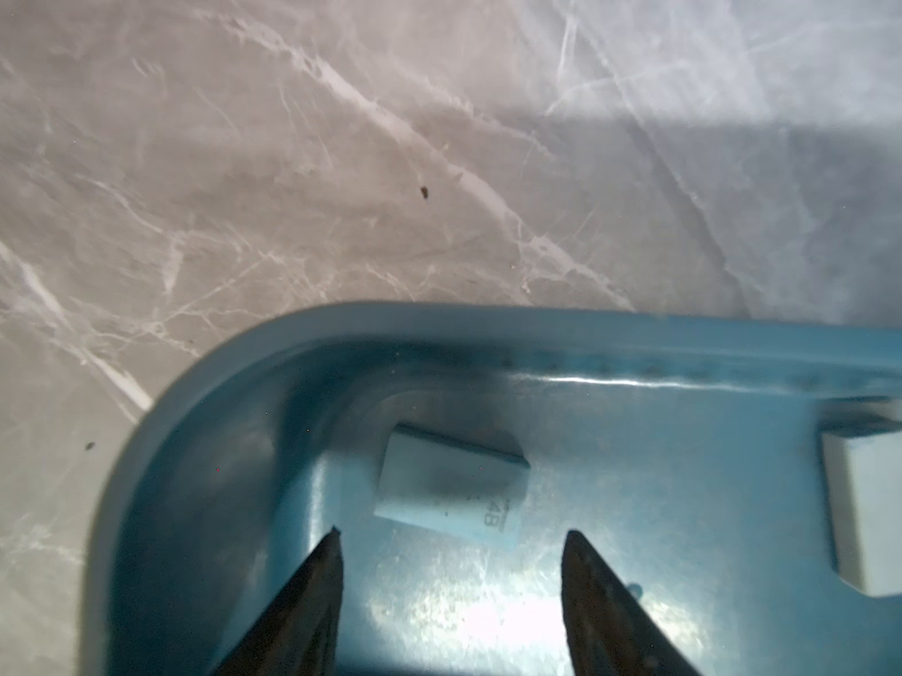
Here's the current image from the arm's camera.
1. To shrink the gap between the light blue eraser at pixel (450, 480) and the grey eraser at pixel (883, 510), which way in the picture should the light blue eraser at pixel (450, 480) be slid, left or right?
right
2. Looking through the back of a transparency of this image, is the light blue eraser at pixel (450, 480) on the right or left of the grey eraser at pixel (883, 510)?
right
